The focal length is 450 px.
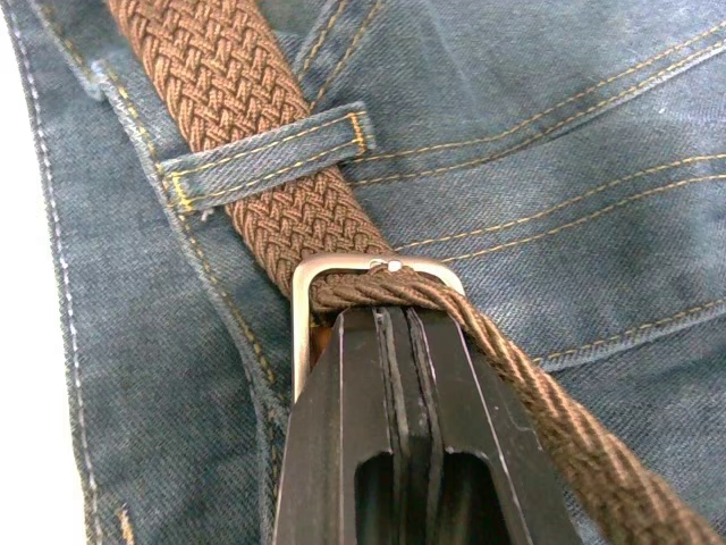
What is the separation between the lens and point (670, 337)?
0.11 meters

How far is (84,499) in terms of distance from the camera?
8.6 cm

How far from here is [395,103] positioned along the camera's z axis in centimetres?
11.8

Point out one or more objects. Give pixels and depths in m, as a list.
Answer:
- braided belt [230, 89]: 0.108 m
- buckle [301, 318]: 0.086 m

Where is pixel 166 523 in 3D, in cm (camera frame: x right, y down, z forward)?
(-3.8, 5.0, 8.6)

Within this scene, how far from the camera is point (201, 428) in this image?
9.2cm

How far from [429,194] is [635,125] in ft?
0.21

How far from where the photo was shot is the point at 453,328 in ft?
0.25

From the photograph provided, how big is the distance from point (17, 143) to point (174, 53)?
0.05m

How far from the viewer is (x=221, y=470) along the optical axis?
0.09 m

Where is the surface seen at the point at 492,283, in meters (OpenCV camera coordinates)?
(0.032, 0.003, 0.109)

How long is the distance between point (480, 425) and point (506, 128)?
0.302 ft

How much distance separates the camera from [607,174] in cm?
12.0

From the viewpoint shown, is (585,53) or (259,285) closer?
(259,285)

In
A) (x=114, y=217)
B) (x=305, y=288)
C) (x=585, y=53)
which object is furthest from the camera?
(x=585, y=53)

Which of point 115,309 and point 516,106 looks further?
point 516,106

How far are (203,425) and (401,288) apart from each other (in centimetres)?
5.0

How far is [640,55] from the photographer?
0.454 feet
